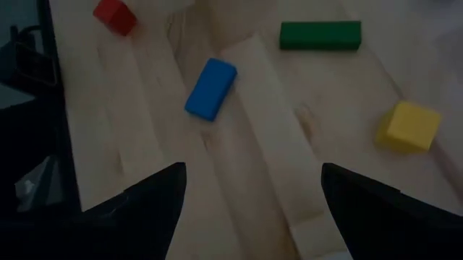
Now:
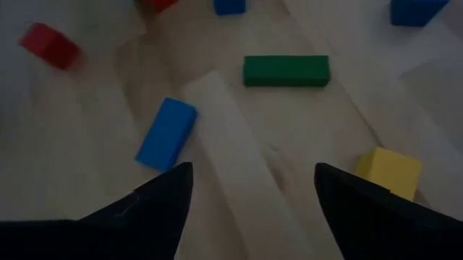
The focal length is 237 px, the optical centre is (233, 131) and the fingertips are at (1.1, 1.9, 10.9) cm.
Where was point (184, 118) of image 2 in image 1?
[225, 76]
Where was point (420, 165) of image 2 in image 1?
[439, 117]
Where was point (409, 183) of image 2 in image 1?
[426, 134]
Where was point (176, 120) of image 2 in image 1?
[219, 77]
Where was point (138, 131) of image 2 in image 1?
[185, 87]
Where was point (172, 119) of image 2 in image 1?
[215, 75]
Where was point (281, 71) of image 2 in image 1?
[316, 35]
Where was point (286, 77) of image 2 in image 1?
[319, 41]
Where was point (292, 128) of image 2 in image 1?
[322, 88]
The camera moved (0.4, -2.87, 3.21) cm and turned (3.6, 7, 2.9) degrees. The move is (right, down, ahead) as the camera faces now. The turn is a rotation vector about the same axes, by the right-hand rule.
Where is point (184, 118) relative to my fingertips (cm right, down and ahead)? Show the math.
In image 1: (225, 76)
Lens distortion: small
With the camera's turn undone = (225, 76) rotated by (-3.6, -7, -2.9) degrees = (194, 92)
Parallax in y = 92 − 118 = -26 px
Pixels from centre = 92 − 131 = -39 px
Depth = (focal length × move down − pixels from centre × move ahead) / parallax = (237 × (-2.87) − (-39) × 3.21) / (-26) = (-680.19 − (-125.19)) / (-26) = -555 / (-26) = 21.3 cm
Right of the camera = (x − centre x) × depth / focal length = (184 − 233) × 21.3 / 237 = -4.4 cm
Down from the camera = (y − centre y) × depth / focal length = (118 − 131) × 21.3 / 237 = -1.2 cm
From the fingertips = (right, down, depth) − fingertips = (-4.4, -1.2, 21.3) − (1.1, 1.9, 10.9) = (-5.5, -3.1, 10.4) cm
Between the fingers? no
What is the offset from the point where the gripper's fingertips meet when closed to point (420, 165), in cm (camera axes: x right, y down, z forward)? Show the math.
In image 1: (439, 117)
Lens distortion: small
With the camera's turn undone = (439, 117) rotated by (-3.6, -7, -2.9) degrees = (392, 124)
Parallax in y = 124 − 165 = -41 px
Pixels from centre = 124 − 131 = -7 px
Depth = (focal length × move down − pixels from centre × move ahead) / parallax = (237 × (-2.87) − (-7) × 3.21) / (-41) = (-680.19 − (-22.47)) / (-41) = -657.72 / (-41) = 16.0 cm
Right of the camera ≈ 12.9 cm
Down from the camera ≈ 2.3 cm
From the fingertips = (right, down, depth) − fingertips = (12.9, 2.3, 16.0) − (1.1, 1.9, 10.9) = (11.8, 0.4, 5.1) cm
Between the fingers? no
